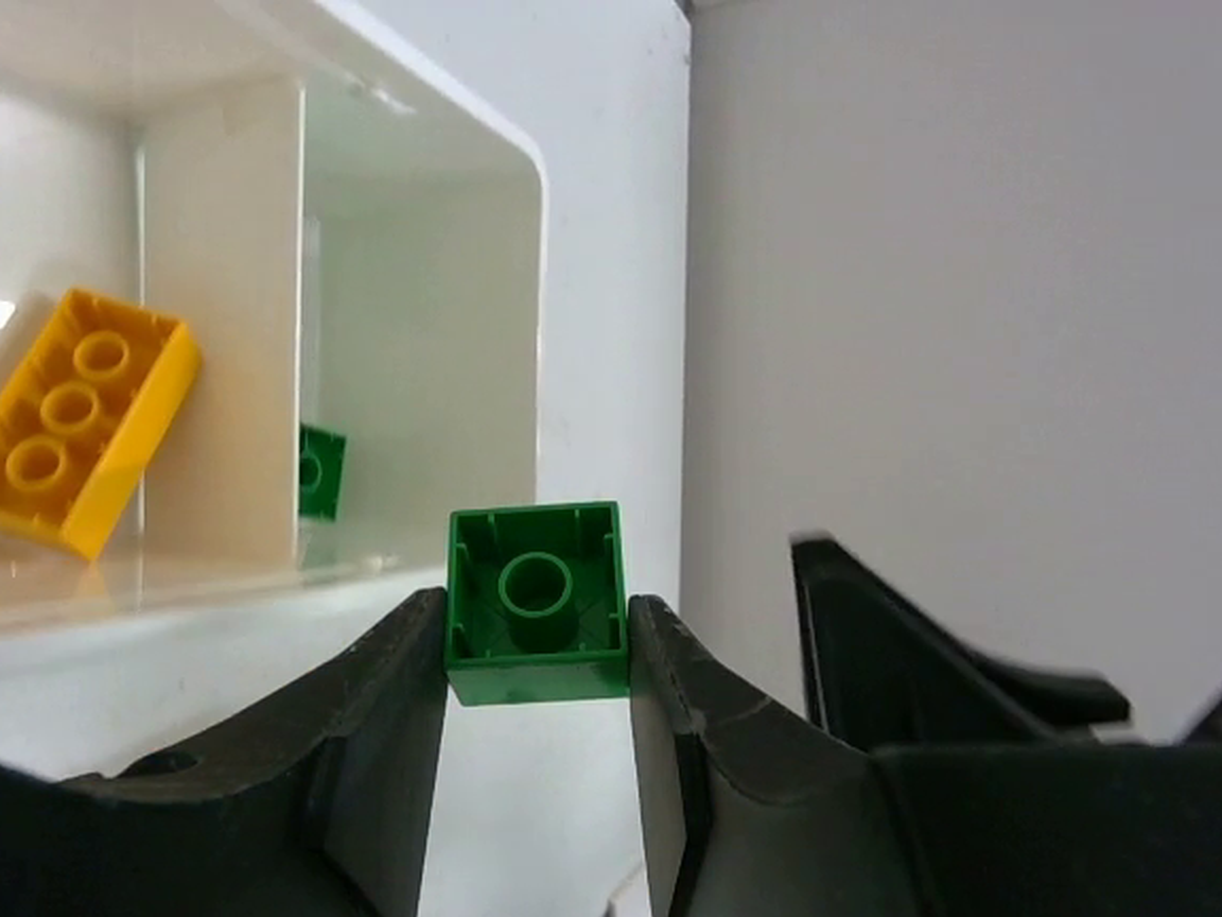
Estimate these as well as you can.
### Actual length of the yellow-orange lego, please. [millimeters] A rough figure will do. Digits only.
65

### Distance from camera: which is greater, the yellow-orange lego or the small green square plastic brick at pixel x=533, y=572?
yellow-orange lego

